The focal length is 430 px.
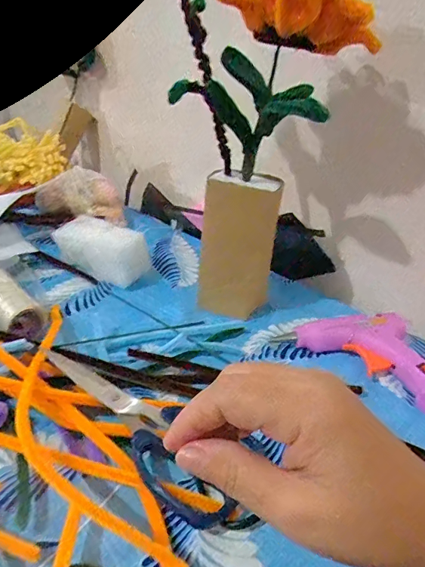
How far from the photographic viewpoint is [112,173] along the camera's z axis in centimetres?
77.8

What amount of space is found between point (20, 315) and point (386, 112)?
14.93 inches

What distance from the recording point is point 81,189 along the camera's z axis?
0.587 meters

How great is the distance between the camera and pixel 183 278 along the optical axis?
481 millimetres

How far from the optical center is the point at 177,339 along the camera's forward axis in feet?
1.230

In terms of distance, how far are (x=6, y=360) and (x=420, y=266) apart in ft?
1.250

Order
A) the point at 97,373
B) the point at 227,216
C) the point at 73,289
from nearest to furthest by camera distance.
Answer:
1. the point at 97,373
2. the point at 227,216
3. the point at 73,289

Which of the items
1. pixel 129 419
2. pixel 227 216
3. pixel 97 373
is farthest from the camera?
pixel 227 216

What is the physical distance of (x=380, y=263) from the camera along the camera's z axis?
0.448 metres

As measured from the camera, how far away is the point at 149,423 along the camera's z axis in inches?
11.22

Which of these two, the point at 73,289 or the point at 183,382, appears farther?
the point at 73,289

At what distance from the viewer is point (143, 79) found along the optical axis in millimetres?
625

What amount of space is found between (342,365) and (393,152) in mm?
210

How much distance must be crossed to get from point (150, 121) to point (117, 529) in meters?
0.563

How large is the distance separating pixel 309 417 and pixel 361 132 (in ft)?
1.137

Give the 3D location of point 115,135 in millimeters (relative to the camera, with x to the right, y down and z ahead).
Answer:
(-167, -255, 736)

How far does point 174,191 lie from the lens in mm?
627

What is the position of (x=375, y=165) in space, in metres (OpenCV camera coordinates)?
(0.163, -0.118, 0.421)

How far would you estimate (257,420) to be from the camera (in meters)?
0.169

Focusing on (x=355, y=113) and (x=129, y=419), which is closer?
(x=129, y=419)

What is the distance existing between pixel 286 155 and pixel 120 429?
1.157ft

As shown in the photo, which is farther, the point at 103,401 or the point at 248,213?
the point at 248,213

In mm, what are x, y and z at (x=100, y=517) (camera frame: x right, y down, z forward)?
(-56, 117, 216)
